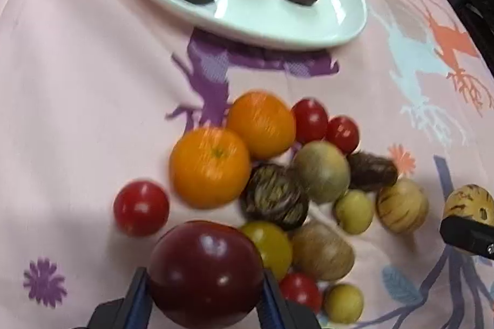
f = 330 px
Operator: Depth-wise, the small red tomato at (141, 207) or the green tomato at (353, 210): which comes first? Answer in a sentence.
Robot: That's the small red tomato.
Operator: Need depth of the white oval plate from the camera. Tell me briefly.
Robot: Depth: 26.9 centimetres.
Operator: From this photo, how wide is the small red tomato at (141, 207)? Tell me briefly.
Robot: 3.0 centimetres
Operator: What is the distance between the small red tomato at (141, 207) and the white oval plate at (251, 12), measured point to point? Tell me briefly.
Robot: Around 21.2 centimetres.
